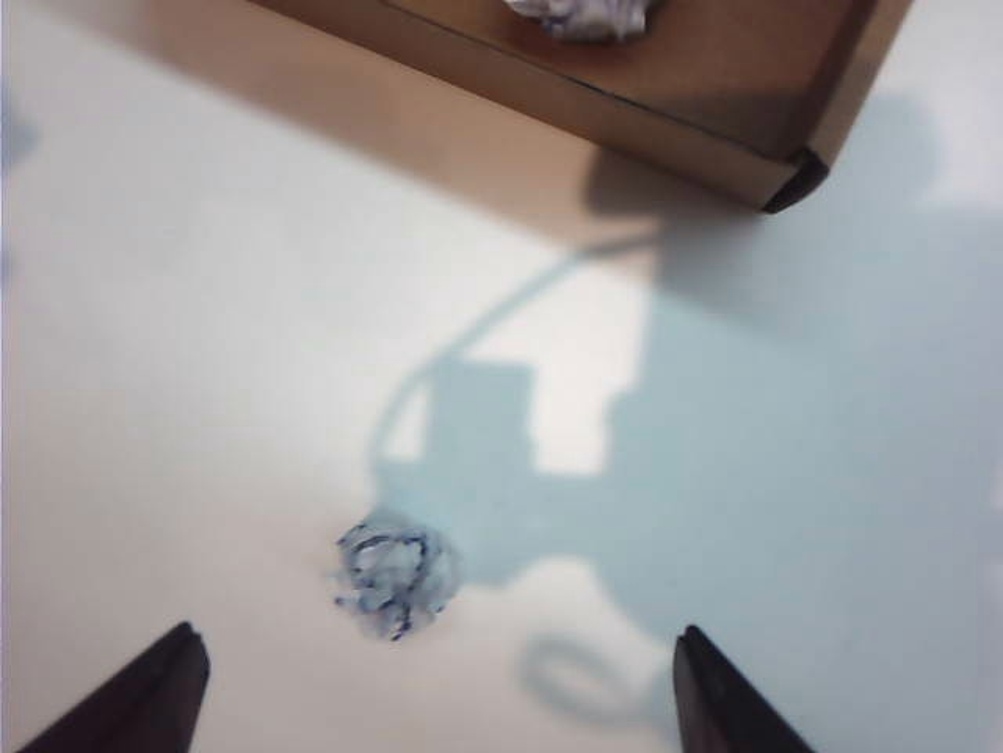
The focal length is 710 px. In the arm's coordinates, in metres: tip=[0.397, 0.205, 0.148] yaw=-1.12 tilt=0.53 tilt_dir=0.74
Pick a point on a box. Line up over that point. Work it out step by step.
Box: pixel (740, 94)
Spot straight below the gripper: (549, 486)
Offset right in the picture ≈ 0.049 m
Offset up in the picture ≈ 0.108 m
Picture right, in the arm's axes = (cos(yaw), sin(yaw)) = (cos(-1.12), sin(-1.12)) = (0.436, -0.900)
Picture up, in the arm's axes = (-sin(yaw), cos(yaw)) = (0.900, 0.436)
Move = offset right * picture right + offset up * picture up = 0.049 * (0.436, -0.900) + 0.108 * (0.900, 0.436) = (0.119, 0.003) m
Goal = tip + move = (0.397, 0.205) + (0.119, 0.003) = (0.516, 0.208) m
Distance to move = sqrt(0.119^2 + 0.003^2) = 0.119 m
Lined up already (within 0.02 m)? 0.119 >= 0.02, so no
